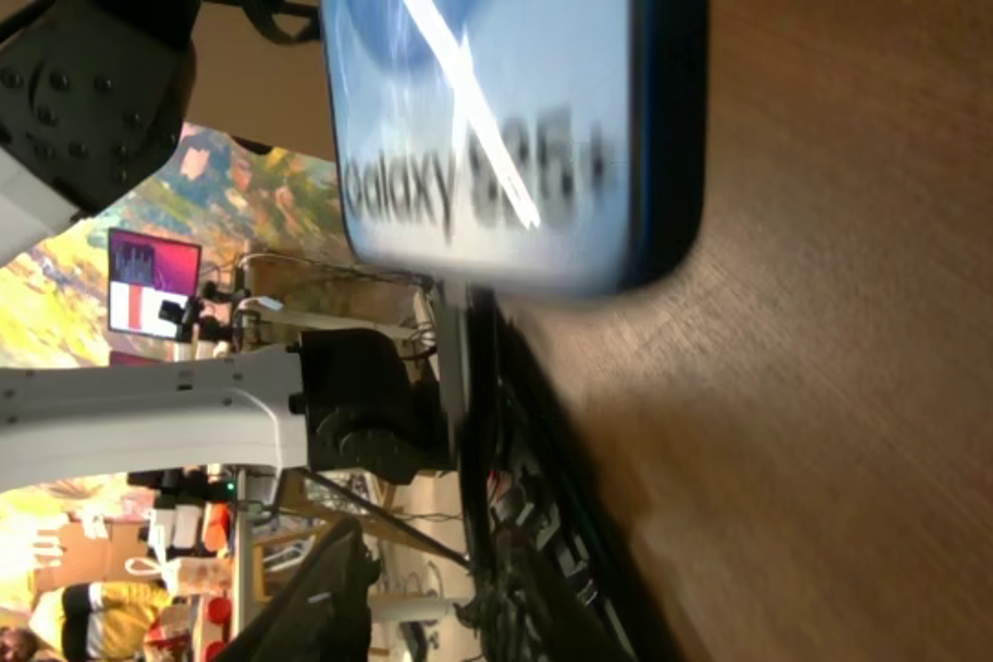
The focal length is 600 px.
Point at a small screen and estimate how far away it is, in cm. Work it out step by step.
Pixel: (151, 282)
Edge pixels: (140, 334), (156, 237)
Span in the image = sqrt((156 - 140)^2 + (334 - 237)^2) = 98 px
Physical span ≈ 40.4 cm
Depth = focal length * physical span / span in the image = 600 * 40.4 / 98 = 247.3 cm
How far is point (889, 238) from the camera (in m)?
0.231
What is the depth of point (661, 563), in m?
0.310
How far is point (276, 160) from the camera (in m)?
2.351
